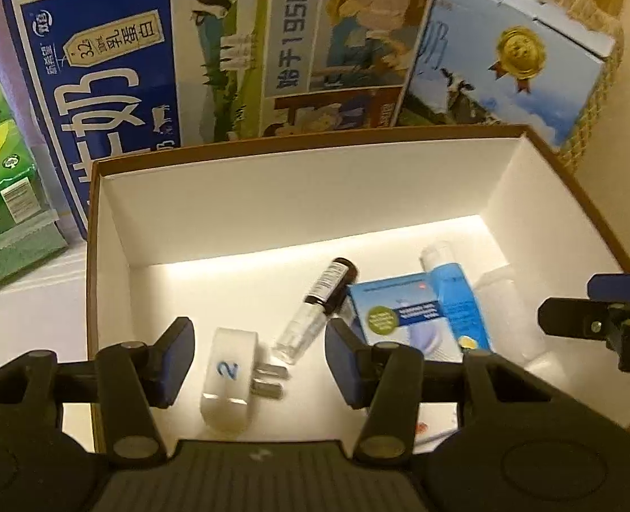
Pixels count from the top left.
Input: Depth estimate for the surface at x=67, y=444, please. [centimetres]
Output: 5.5 cm
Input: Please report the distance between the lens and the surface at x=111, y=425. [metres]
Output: 0.065 m
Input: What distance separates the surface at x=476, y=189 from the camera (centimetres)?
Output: 37.0 cm
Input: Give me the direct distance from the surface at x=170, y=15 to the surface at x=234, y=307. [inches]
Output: 8.2 in
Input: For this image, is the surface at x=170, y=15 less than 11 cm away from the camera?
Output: no
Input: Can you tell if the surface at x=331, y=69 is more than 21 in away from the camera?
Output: no
